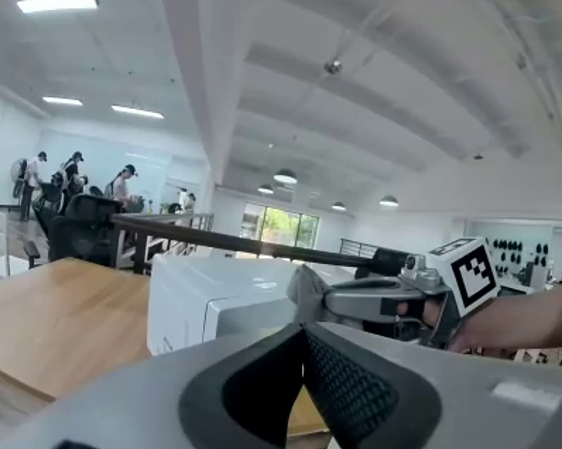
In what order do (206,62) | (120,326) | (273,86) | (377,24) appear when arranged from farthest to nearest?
1. (273,86)
2. (377,24)
3. (206,62)
4. (120,326)

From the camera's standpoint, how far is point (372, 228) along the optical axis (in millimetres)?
5795

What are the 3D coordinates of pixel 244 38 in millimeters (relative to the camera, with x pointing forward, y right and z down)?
(2495, -594, -2696)

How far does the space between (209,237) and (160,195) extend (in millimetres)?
4739

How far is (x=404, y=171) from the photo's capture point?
5392 millimetres

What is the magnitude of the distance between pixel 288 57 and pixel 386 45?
1518 mm

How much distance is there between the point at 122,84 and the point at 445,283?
6.367 metres

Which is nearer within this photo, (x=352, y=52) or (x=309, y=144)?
(x=352, y=52)

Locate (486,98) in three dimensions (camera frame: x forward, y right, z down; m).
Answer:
(2.175, 3.258, -2.032)

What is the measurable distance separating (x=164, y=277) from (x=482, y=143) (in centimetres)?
575.3

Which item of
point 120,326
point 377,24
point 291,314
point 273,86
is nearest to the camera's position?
point 291,314

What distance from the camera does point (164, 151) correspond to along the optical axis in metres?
5.000

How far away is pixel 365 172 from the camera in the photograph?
19.704 feet

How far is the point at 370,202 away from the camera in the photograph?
19.368 feet

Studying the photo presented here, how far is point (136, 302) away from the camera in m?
0.705

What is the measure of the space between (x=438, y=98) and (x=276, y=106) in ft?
10.438

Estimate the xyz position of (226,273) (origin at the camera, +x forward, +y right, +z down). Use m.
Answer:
(0.470, -0.122, 0.109)

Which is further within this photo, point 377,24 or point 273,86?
point 273,86

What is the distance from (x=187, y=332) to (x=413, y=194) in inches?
246.82

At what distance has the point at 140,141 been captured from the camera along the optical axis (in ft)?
15.622

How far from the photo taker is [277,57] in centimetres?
284.3

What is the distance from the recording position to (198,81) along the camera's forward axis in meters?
1.549
